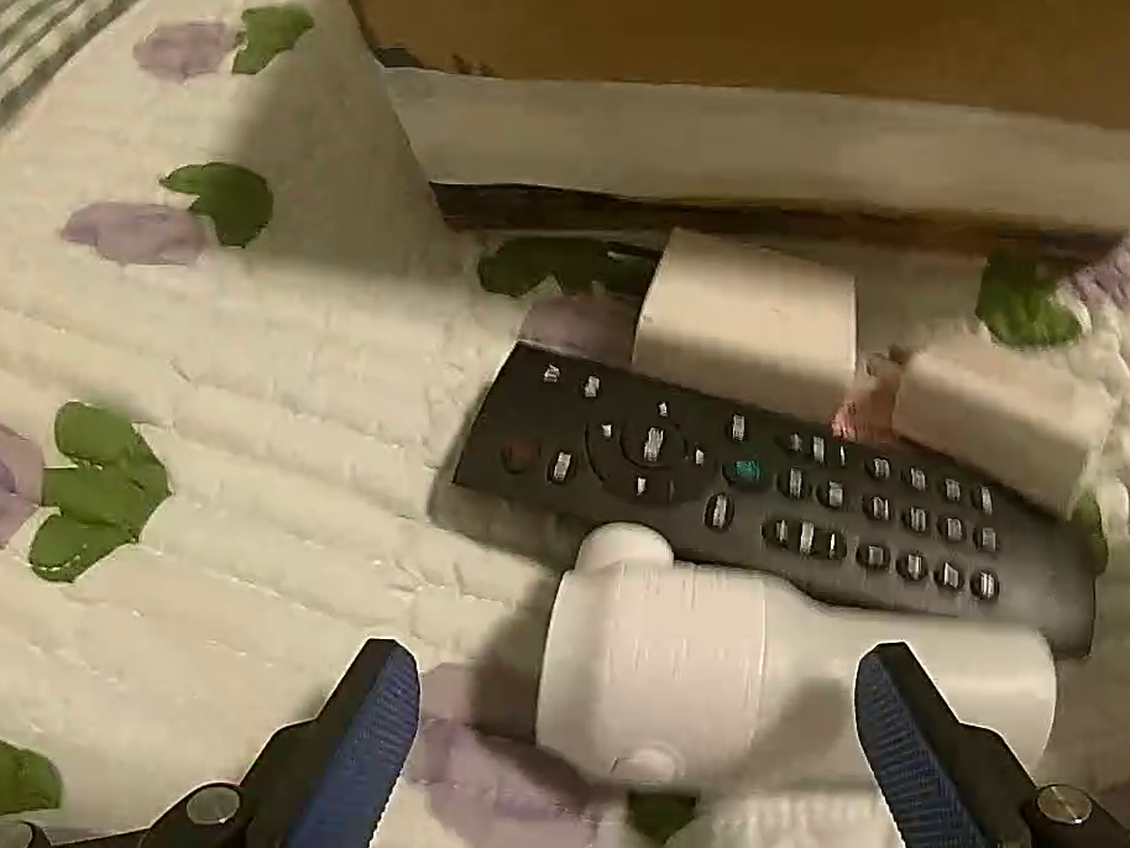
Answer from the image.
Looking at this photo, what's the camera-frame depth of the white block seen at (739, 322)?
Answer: Around 17.3 centimeters.
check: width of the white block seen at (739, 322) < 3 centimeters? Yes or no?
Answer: no
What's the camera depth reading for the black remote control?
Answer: Roughly 15.6 centimeters from the viewpoint.
